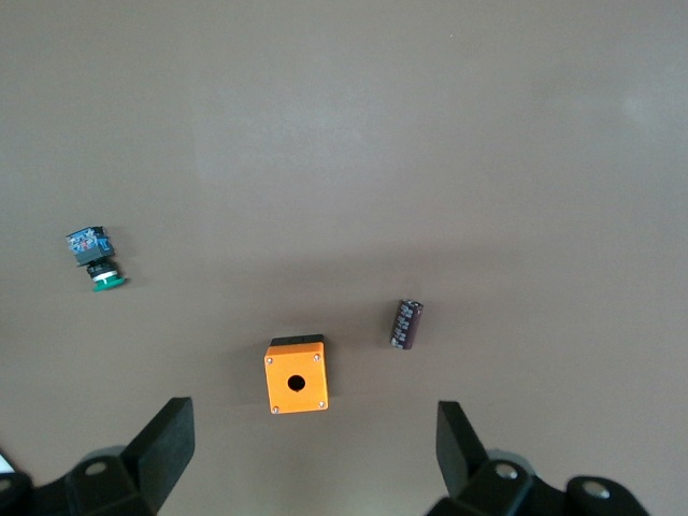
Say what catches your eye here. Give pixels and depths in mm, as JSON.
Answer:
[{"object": "small dark cylinder", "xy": [405, 324], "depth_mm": 545}, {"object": "button", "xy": [96, 258], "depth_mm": 511}]

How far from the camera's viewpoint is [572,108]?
52.9 cm

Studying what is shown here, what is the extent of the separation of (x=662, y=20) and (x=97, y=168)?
2.406 feet

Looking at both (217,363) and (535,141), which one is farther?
(217,363)

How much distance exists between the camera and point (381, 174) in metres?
0.536

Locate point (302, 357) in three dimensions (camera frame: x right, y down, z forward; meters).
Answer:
(-0.054, 0.120, 0.511)

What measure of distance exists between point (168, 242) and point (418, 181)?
0.336 metres

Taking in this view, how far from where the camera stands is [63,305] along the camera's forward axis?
21.74 inches

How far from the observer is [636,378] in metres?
0.595

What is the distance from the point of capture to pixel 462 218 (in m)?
0.549

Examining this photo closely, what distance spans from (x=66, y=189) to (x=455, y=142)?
0.502m

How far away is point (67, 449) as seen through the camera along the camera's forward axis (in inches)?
23.05

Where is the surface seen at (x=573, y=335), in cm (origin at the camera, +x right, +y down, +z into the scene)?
(31.9, 10.7, 58.1)

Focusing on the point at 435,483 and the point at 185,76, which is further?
the point at 435,483

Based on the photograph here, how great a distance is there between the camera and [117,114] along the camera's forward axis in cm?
51.4

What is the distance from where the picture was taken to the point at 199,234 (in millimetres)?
542

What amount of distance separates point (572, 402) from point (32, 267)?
30.27 inches
